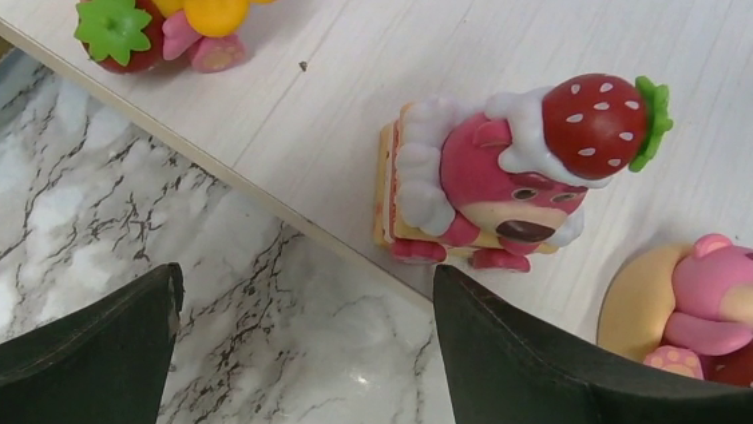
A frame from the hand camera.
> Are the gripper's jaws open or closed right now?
Open
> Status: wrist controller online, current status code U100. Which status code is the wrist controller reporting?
The wrist controller is reporting status code U100.
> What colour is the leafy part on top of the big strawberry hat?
Bright green
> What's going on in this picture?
A dark gripper is near a pale board holding several colourful toy figurines, with a marble-patterned surface beside it.
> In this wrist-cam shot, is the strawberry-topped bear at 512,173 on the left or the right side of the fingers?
right
